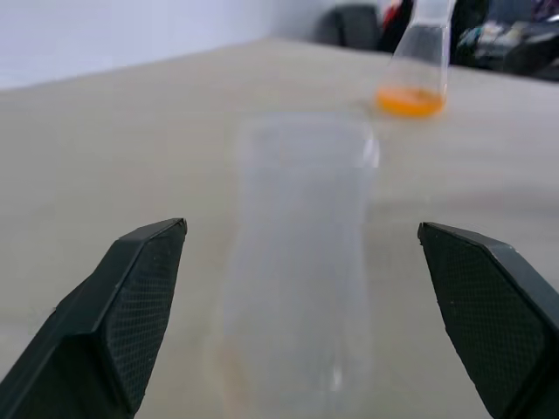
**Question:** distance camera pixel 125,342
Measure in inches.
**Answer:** Approximately 2.5 in.

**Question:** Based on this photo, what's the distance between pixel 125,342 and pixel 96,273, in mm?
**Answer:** That's roughly 14 mm.

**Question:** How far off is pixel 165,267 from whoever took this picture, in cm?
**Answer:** Somewhere near 8.5 cm.

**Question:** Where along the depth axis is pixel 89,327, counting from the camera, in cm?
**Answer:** Around 5.5 cm.

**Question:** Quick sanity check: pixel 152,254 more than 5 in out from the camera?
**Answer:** no

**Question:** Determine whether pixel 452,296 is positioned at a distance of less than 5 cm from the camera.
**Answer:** no

